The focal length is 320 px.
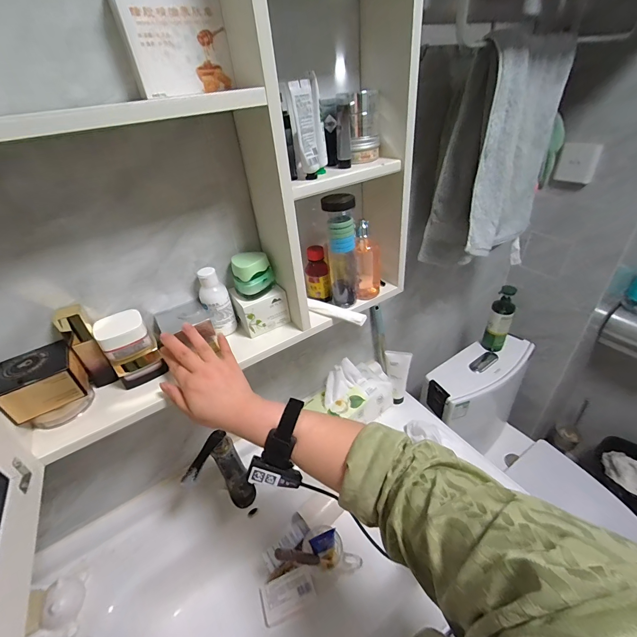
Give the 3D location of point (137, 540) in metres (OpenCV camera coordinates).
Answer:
(-0.353, 0.432, 0.629)

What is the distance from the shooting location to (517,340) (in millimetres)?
1017

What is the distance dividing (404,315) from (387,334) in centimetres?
11.4

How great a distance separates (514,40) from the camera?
46.3 cm

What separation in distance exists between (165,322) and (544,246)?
3.558 feet

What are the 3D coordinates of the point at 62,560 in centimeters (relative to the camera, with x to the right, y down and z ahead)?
(-46.2, 43.5, 58.3)

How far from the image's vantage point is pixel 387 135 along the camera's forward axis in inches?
19.84

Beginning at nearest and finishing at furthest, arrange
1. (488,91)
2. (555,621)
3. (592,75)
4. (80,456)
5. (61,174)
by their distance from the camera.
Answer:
(555,621), (61,174), (488,91), (80,456), (592,75)

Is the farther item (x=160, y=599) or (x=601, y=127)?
(x=601, y=127)

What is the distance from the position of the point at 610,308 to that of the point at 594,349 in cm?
16.1

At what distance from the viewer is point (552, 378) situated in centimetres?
119.0

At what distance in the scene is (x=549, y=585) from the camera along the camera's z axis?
0.588 feet

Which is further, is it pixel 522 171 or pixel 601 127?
pixel 601 127

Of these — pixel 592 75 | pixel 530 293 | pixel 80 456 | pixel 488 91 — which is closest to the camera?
pixel 488 91

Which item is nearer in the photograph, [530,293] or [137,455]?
[137,455]

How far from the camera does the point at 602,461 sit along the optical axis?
1.277 metres

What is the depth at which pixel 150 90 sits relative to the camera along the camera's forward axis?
0.357 meters

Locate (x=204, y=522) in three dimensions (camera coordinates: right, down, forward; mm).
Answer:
(-245, 438, 694)

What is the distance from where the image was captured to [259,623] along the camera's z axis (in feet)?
2.098

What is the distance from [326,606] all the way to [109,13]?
38.01 inches

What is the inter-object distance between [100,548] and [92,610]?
94 mm

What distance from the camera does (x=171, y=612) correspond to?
60.0cm

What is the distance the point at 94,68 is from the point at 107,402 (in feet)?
1.357
